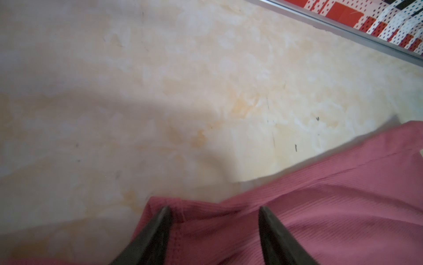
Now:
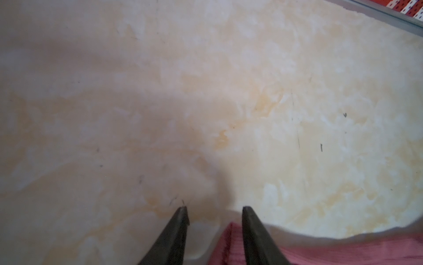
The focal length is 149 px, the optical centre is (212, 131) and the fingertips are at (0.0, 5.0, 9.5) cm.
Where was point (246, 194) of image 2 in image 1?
[222, 189]
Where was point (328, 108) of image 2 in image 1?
[302, 112]
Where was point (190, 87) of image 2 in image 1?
[171, 90]
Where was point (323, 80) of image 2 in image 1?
[296, 88]
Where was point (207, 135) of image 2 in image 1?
[186, 134]
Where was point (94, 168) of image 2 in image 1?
[72, 163]
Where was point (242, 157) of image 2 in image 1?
[219, 155]
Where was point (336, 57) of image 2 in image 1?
[308, 68]
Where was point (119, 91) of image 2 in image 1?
[101, 92]
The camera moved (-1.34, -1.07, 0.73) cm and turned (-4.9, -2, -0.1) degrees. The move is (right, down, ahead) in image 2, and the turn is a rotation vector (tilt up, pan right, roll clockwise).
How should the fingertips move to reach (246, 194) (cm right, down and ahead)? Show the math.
Match in image 1: (222, 189)
Lens distortion: small
Without the rotation = (222, 189) rotated by (4.9, 2, 0.1) degrees = (227, 175)
Shift in x = 227 − 246 = -19 px
Pixels from centre = 227 − 212 = 15 px
Depth = (focal length × move right − pixels from centre × move ahead) / shift = (149 × (-1.34) − 15 × 0.73) / (-19) = (-199.66 − 10.95) / (-19) = -210.61 / (-19) = 11.1 cm
Right of the camera ≈ 2.5 cm
Down from the camera ≈ 4.4 cm
From the fingertips = (right, down, depth) − fingertips = (2.5, 4.4, 11.1) − (0.0, 5.0, 9.5) = (2.5, -0.6, 1.6) cm
Between the fingers? no
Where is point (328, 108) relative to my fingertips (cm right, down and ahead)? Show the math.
Match in image 1: (302, 112)
Lens distortion: small, but non-square pixels can throw off triangulation
Estimated depth ≈ 14.7 cm
Right of the camera ≈ 11.5 cm
Down from the camera ≈ -2.1 cm
From the fingertips = (right, down, depth) − fingertips = (11.5, -2.1, 14.7) − (0.0, 5.0, 9.5) = (11.5, -7.1, 5.2) cm
Between the fingers? no
